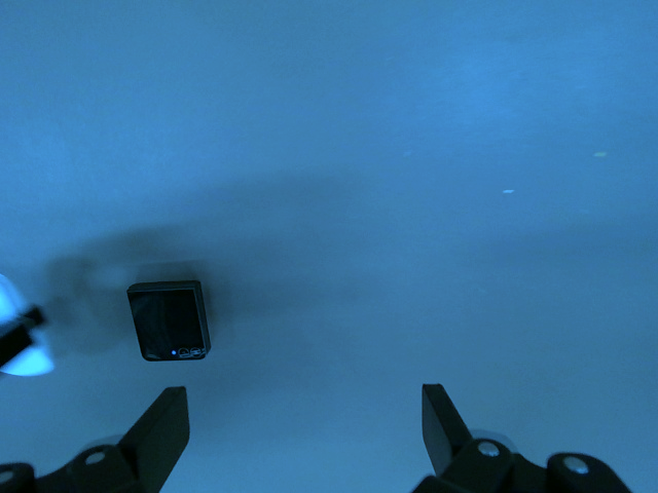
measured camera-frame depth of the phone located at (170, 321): 40 cm
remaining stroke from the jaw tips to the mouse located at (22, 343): 23 cm
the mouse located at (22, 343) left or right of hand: left
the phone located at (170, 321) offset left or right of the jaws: left by 15 cm
